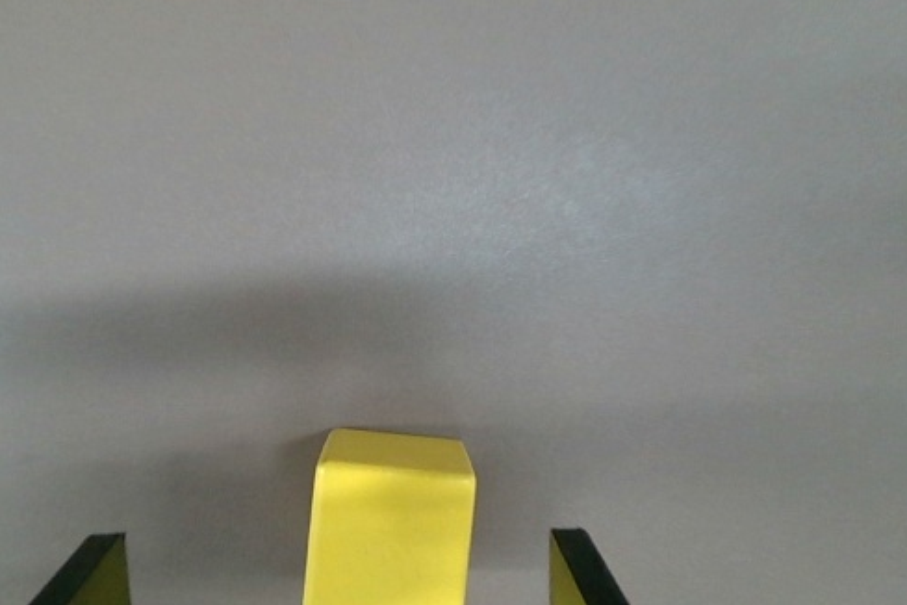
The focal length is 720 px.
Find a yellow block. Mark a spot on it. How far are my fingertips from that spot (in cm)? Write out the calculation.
Where the fingertips would meet: pixel (339, 544), depth ≈ 16.4 cm
Yellow block: pixel (392, 498), depth ≈ 22.2 cm
Ahead = object depth - fingertip depth = 22.2 - 16.4 = 5.8 cm
Right of the fingertips ≈ 1.3 cm
Down from the fingertips ≈ 0.7 cm
Total distance = √(ahead² + right² + down²) = √(5.8² + 1.3² + 0.7²) = 6.0 cm
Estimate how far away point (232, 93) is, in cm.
26.5
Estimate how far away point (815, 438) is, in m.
0.264
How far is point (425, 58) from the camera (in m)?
0.263
